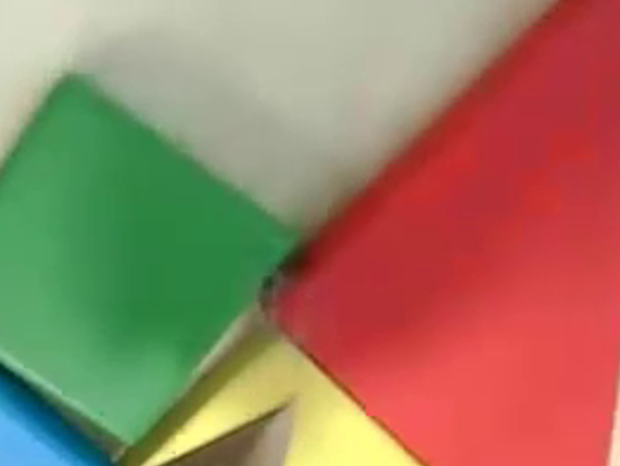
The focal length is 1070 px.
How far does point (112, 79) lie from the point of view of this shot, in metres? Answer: 0.135 metres.
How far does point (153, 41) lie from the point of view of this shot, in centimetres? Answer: 13.4 centimetres.
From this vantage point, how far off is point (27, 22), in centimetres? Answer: 13.1 centimetres.
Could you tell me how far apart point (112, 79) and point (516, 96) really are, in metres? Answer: 0.050 metres.
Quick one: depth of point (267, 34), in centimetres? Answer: 13.7 centimetres.
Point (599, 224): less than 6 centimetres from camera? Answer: No.
